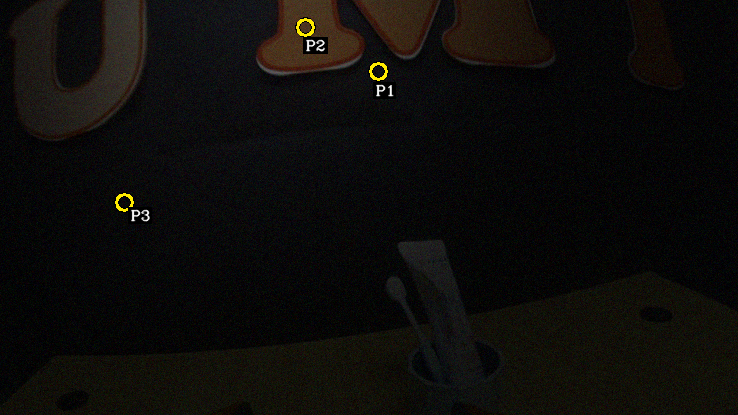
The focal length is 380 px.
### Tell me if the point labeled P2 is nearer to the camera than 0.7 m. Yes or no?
yes

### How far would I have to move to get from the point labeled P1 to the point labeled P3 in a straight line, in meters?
0.366 m

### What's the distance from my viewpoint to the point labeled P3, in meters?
0.411 m

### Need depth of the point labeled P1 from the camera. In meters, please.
0.415 m

